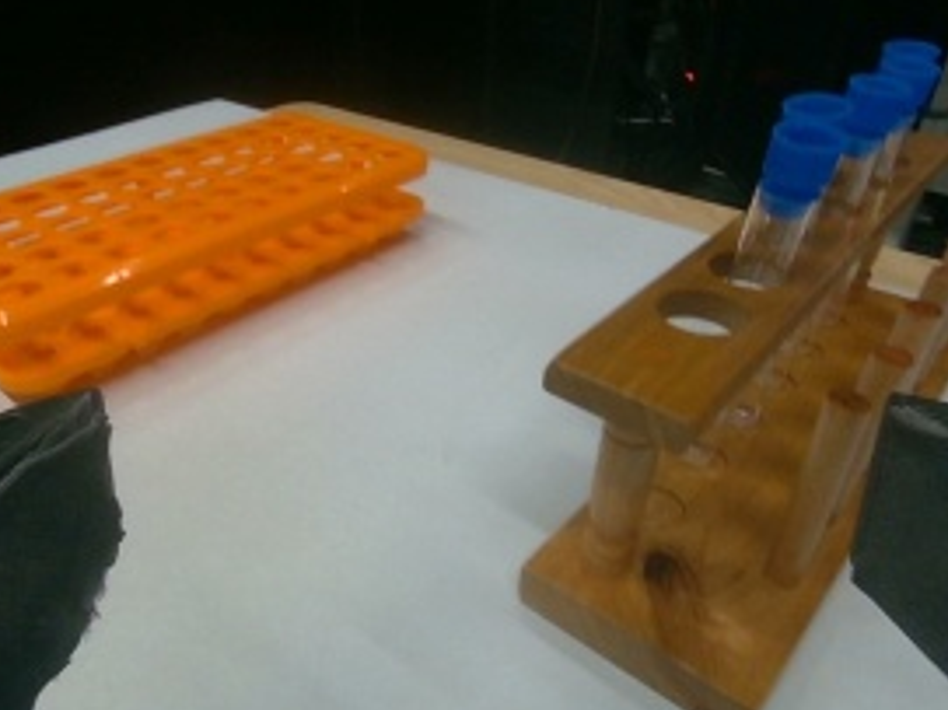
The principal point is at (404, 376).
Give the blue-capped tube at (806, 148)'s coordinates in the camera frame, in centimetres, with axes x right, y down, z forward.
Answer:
(9.5, -5.4, 17.8)
